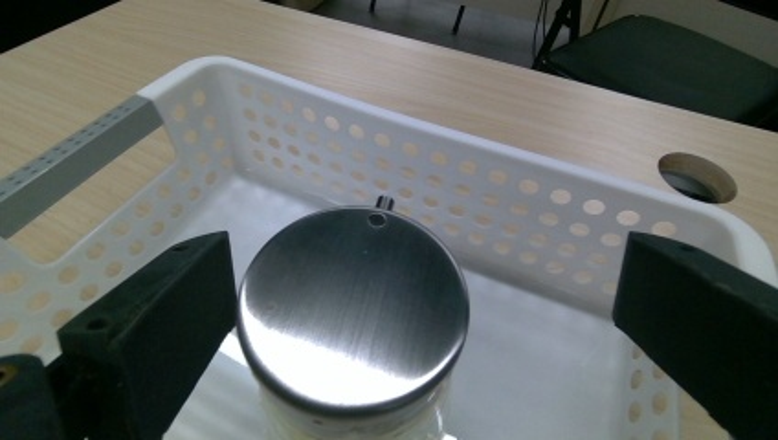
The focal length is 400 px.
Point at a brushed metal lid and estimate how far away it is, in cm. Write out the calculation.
Position in the image: (355, 312)
Endpoints: (239, 311), (468, 311)
Size in the image = 468 - 239 = 229 px
Actual size: about 4.9 cm
Depth = focal length * actual size / size in the image = 400 * 4.9 / 229 = 8.6 cm
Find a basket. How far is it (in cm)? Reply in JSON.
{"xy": [290, 151], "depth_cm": 22.6}
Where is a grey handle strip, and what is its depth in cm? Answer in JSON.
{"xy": [41, 182], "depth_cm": 15.3}
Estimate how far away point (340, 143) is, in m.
0.20
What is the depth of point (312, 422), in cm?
7.6
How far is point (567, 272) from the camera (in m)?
0.20
